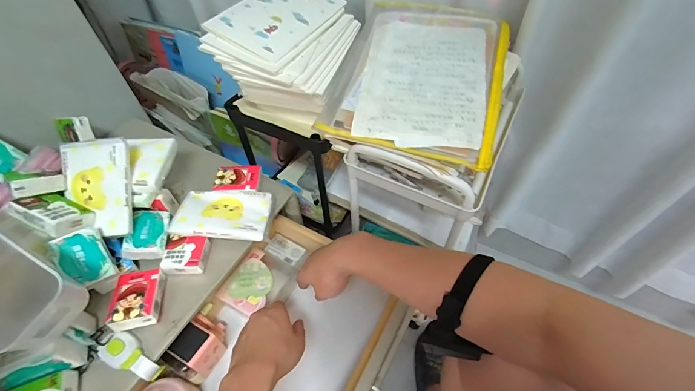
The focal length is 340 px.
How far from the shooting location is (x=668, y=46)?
1.822 feet

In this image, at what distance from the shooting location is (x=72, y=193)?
503 millimetres

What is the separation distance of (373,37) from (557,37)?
337 millimetres

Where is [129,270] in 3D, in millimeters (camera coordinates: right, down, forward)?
(-304, 106, 494)

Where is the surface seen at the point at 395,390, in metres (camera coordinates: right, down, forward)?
(0.113, 0.458, 0.803)

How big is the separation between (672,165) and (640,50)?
0.895 ft

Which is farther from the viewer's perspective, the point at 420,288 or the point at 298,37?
the point at 298,37

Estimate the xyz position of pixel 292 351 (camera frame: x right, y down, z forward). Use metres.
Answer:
(-0.066, 0.187, 0.414)

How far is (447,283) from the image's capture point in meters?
0.372

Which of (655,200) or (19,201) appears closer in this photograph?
(19,201)

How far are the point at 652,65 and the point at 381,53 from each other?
491 mm

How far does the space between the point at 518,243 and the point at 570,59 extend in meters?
0.524

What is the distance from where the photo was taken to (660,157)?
702 mm

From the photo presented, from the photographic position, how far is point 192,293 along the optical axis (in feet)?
1.633

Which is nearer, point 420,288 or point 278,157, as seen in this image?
point 420,288

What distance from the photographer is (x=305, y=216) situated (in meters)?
0.770

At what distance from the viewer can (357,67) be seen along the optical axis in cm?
57.0

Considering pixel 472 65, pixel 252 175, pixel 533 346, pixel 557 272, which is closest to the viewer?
pixel 533 346

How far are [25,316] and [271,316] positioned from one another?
0.272 m

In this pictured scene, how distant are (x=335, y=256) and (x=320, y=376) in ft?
0.824

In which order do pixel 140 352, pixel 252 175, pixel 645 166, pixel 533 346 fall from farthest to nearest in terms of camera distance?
pixel 645 166
pixel 252 175
pixel 140 352
pixel 533 346

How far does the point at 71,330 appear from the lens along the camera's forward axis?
1.381 feet

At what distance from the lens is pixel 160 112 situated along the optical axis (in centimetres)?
86.1
